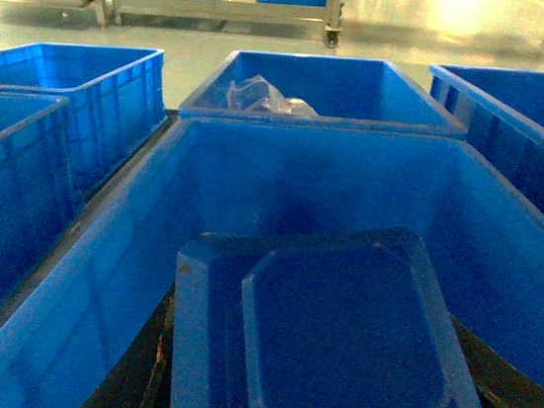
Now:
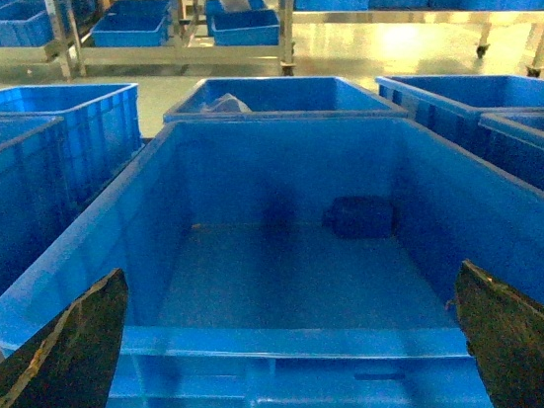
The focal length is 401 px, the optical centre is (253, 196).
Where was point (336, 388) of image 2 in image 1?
out of view
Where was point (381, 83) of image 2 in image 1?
[436, 74]
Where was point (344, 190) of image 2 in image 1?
[377, 214]
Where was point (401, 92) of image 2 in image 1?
[458, 90]
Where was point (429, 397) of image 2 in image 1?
out of view
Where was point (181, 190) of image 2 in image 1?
[190, 200]
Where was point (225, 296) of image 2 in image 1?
hidden
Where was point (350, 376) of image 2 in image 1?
out of view
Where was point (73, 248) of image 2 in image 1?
[4, 365]
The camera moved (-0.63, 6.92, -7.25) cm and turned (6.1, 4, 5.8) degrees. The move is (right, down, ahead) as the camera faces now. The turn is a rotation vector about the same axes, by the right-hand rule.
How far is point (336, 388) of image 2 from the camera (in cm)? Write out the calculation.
In image 1: out of view, so can't triangulate
Estimated depth ~ 15.9 cm
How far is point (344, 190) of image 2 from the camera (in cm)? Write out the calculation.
In image 1: (377, 214)
Lens distortion: small
Without the rotation = (377, 214) rotated by (-6.1, -4, -5.8) degrees = (351, 245)
Disparity in y = 245 - 190 = 55 px
Pixels from centre = 245 - 196 = 49 px
Depth = (focal length * move down - pixels from centre * move ahead) / disparity = (401 * 6.92 - 49 * (-7.25)) / 55 = (2774.92 - (-355.25)) / 55 = 3130.17 / 55 = 56.9 cm
